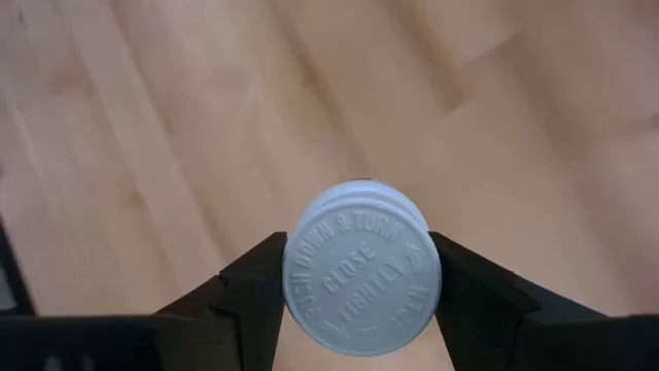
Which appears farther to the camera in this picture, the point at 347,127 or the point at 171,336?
the point at 347,127

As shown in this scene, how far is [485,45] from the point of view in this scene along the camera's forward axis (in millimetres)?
233

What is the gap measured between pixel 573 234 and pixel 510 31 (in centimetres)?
14.3

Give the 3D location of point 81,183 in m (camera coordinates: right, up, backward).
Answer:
(-0.223, 0.003, -0.303)

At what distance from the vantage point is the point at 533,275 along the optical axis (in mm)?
224

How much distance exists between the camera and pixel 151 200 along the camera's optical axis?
0.287 metres

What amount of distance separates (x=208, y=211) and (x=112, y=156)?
0.107 metres

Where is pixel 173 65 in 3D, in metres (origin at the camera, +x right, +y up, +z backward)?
(-0.130, 0.103, -0.284)

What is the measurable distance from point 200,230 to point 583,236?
279 mm

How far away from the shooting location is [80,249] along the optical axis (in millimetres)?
302

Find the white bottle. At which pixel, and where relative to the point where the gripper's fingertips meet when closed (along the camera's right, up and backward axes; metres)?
(360, 270), offset (-0.002, -0.003, 0.022)

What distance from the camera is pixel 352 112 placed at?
252mm

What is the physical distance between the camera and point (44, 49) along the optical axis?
314 millimetres

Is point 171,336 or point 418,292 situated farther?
point 418,292

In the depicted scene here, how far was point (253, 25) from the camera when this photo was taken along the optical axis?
270mm

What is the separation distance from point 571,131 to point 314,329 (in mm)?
225

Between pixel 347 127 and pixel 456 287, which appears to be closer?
pixel 456 287

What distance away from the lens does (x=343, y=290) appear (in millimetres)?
87
